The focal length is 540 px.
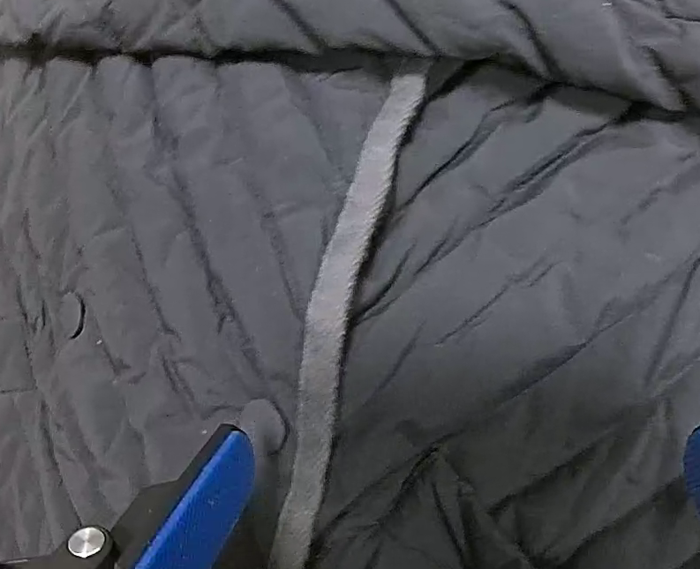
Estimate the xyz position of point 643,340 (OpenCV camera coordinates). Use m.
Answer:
(0.152, 0.030, 0.256)

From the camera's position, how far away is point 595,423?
0.262 metres

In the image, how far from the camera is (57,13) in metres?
0.370

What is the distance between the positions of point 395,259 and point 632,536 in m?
0.205

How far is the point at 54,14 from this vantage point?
1.217ft

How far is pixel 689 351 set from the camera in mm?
248

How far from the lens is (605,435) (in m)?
0.260

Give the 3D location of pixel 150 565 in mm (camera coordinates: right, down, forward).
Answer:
(-33, 43, 73)

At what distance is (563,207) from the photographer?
0.274 m

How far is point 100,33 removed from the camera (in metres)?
0.369

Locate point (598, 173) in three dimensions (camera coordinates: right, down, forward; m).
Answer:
(0.132, -0.061, 0.270)

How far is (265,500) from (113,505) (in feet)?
0.426

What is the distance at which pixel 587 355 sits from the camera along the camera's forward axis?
0.870 ft

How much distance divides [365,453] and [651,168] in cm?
22.3

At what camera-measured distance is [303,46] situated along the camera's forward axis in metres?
0.313

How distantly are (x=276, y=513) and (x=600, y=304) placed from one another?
0.219 metres
